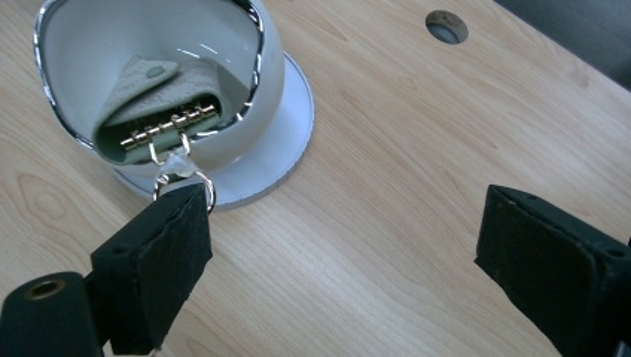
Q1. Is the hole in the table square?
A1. No, it's round.

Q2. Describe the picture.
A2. A gripper's two black fingers reach over a light wooden table, with the left one next to a metal ring hanging from a pale key case in a shiny-rimmed white container.

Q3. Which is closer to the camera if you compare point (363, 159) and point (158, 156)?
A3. Point (158, 156)

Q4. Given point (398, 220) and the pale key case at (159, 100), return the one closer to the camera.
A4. The pale key case at (159, 100)

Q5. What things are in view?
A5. A pale key case with a metal ring, a white bowl-like container with a shiny rim, a round white base, a wooden tabletop with a round hole, and two black gripper fingers.

